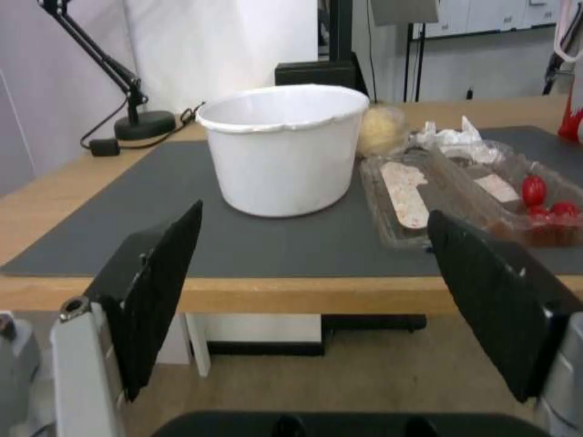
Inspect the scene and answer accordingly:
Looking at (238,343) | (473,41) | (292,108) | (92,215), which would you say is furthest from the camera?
(473,41)

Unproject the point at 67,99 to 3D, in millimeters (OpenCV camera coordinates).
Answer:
(-682, -276, 888)

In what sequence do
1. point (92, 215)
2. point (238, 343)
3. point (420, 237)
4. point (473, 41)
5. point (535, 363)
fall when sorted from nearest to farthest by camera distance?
point (535, 363)
point (420, 237)
point (92, 215)
point (238, 343)
point (473, 41)

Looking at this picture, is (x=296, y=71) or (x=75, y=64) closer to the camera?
(x=296, y=71)

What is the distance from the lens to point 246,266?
11.92 inches

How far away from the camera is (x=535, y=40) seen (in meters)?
2.737

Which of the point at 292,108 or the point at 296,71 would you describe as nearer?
the point at 292,108

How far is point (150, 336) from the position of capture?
0.087 m

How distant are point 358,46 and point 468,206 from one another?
279.6 centimetres

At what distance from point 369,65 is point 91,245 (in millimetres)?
2987

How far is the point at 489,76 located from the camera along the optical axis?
9.421ft

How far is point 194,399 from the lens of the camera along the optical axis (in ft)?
3.674

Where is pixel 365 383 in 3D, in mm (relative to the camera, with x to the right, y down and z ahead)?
(290, 472, 1132)

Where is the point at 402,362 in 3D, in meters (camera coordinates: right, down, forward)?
(0.457, 0.434, 1.195)

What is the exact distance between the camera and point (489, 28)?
2.600 m

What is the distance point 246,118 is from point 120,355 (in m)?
0.432

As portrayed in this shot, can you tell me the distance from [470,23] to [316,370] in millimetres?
2709

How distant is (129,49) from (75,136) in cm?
28.8

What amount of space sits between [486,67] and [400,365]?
2.708 metres

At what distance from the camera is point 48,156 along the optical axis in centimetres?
94.8

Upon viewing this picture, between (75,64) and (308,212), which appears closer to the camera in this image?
(308,212)

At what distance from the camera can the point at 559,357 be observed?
0.071 m

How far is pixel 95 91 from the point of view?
0.878 m
